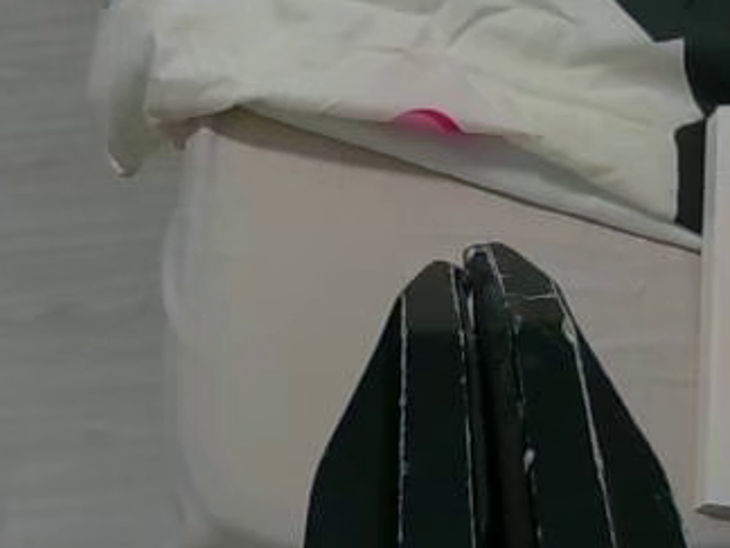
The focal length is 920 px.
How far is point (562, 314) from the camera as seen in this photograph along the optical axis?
0.279ft

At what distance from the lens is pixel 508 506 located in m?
0.072

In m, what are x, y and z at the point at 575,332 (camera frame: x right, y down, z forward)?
(0.019, 0.005, 0.083)

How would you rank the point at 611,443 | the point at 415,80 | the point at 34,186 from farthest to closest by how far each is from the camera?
the point at 34,186 > the point at 415,80 > the point at 611,443

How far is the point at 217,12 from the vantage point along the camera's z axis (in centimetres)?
49.1

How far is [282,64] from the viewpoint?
469 mm

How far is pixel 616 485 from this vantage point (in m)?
0.071

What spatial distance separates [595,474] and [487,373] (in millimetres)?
15

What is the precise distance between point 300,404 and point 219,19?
20.9cm

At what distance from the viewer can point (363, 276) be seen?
0.453 meters

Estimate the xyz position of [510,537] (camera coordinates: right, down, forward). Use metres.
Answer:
(0.011, 0.020, 0.071)

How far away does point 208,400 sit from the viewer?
17.49 inches

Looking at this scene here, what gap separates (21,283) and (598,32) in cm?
67.6

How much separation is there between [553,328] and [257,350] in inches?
14.65

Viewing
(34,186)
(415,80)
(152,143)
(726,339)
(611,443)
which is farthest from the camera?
(34,186)

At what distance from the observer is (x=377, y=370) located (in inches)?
3.39

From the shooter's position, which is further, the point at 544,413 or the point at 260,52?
the point at 260,52

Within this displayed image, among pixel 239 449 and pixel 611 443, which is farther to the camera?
pixel 239 449

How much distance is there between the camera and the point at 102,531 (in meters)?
0.824

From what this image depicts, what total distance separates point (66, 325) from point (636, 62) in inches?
25.18

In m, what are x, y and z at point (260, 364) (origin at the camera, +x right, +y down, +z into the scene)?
(-0.048, 0.042, 0.445)

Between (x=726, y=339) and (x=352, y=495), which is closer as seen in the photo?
(x=352, y=495)

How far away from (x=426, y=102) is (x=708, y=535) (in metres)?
0.228
